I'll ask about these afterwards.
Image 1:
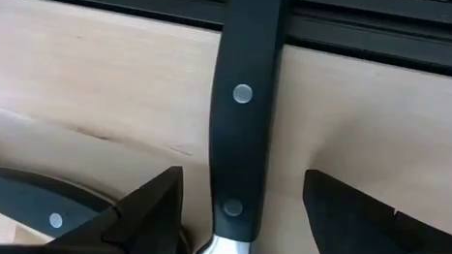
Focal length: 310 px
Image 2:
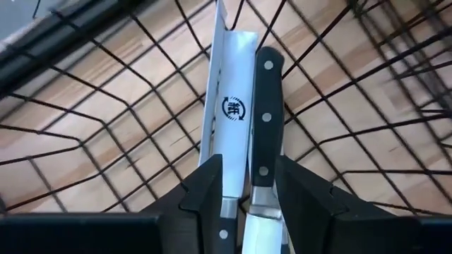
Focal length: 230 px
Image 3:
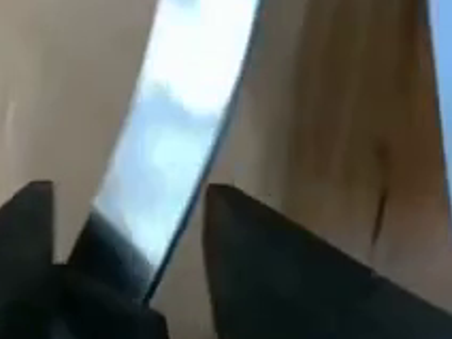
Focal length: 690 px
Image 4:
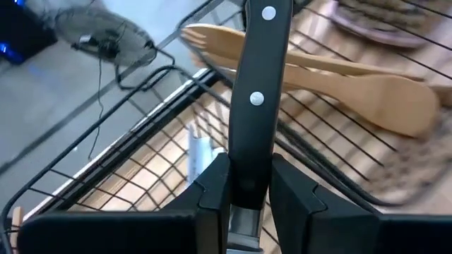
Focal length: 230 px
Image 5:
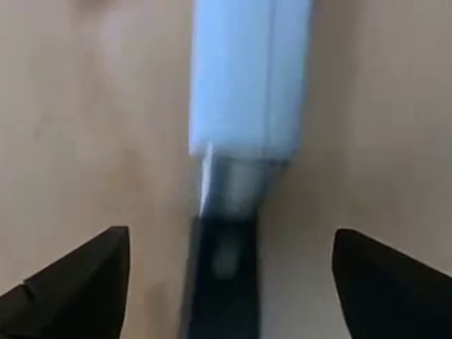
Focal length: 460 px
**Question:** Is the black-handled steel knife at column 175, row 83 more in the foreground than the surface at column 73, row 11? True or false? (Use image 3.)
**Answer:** True.

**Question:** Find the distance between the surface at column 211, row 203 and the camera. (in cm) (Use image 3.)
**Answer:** It's 10.3 centimetres away.

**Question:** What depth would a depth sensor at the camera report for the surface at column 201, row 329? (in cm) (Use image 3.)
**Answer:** Roughly 13.2 centimetres.

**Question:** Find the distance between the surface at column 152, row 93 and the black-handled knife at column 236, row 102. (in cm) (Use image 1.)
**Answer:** Somewhere around 3.5 centimetres.

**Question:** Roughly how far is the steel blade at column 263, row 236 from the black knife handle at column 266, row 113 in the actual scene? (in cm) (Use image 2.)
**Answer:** About 8.3 centimetres.

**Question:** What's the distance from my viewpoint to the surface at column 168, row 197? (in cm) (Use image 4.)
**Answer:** Roughly 30.7 centimetres from the viewpoint.

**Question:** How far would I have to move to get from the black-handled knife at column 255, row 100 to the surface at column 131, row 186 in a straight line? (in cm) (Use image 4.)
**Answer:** About 29.3 centimetres.

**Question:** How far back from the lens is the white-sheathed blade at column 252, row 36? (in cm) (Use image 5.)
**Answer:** Depth: 9.7 centimetres.

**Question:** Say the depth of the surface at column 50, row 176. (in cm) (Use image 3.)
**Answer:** It's roughly 12.5 centimetres from the lens.

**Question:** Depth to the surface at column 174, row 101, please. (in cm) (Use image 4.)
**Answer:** About 36.0 centimetres from the camera.

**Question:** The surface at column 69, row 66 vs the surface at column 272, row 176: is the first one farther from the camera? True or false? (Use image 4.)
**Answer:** True.

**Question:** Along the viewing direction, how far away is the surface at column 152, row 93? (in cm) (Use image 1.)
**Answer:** Close to 11.0 centimetres.

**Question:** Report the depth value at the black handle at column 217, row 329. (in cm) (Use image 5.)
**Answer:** Its depth is about 10.2 centimetres.

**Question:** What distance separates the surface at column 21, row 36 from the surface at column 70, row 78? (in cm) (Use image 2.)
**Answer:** It comes to 4.2 centimetres.

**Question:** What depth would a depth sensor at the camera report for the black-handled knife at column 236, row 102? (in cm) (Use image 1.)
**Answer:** Estimated at 8.9 centimetres.

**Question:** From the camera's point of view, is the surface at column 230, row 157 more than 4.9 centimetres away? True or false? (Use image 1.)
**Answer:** True.

